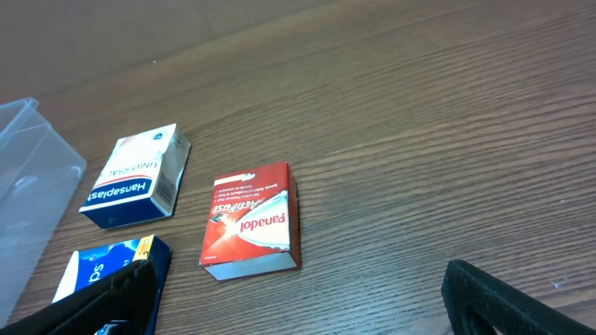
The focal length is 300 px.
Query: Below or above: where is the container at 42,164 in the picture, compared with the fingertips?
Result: Above
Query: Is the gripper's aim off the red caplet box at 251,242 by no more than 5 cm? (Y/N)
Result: N
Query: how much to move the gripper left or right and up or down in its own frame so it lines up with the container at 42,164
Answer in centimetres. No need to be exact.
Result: Left: 28 cm, down: 6 cm
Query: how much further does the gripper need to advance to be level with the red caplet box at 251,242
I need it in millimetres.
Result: 104 mm
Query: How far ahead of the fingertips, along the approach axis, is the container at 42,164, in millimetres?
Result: 225 mm
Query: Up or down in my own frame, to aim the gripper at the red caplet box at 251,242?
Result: Down
